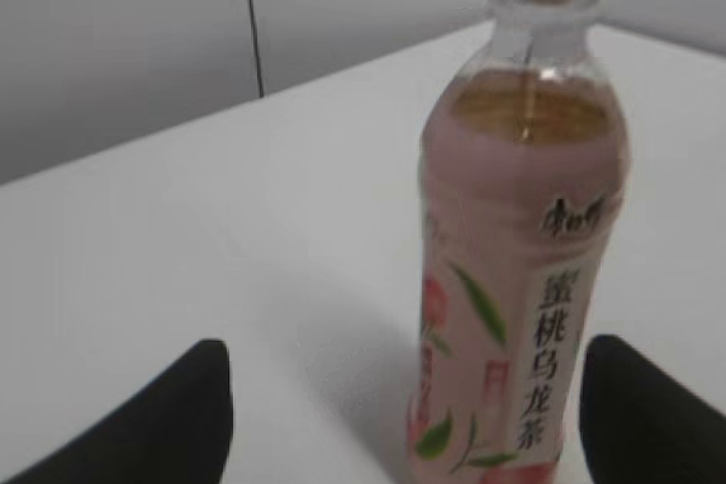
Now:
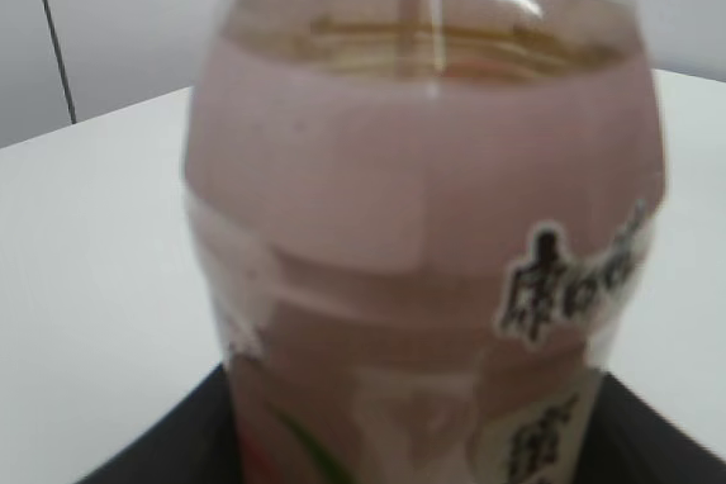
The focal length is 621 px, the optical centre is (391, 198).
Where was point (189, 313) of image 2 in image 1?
[357, 244]
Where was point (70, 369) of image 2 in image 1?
[285, 269]
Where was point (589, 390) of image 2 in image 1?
on the gripper
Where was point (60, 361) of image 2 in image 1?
[278, 264]
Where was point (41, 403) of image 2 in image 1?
[270, 286]
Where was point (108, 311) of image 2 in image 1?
[305, 236]
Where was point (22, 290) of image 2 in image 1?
[250, 217]
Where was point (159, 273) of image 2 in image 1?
[336, 216]
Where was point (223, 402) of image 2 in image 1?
on the gripper
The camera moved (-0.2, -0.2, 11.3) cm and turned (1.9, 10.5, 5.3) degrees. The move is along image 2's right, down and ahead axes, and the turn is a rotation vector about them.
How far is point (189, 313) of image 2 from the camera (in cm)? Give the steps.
Match in image 1: (357, 244)
Lens distortion: small
Corrected for the turn = (357, 244) rotated by (-1.9, -10.5, -5.3) degrees = (246, 275)
Disparity in x = 246 - 189 = 57 px
Pixels from centre = 246 - 391 = -145 px
Depth = (focal length · move right - pixels from centre · move ahead) / disparity = (621 · (-0.2) - (-145) · 11.3) / 57 = (-124.2 - (-1638.5)) / 57 = 1514.3 / 57 = 26.6 cm
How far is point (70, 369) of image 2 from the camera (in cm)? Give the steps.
Match in image 1: (285, 269)
Lens distortion: small
Corrected for the turn = (285, 269) rotated by (-1.9, -10.5, -5.3) degrees = (171, 309)
Disparity in x = 171 - 70 = 101 px
Pixels from centre = 171 - 391 = -220 px
Depth = (focal length · move right - pixels from centre · move ahead) / disparity = (621 · (-0.2) - (-220) · 11.3) / 101 = (-124.2 - (-2486)) / 101 = 2361.8 / 101 = 23.4 cm
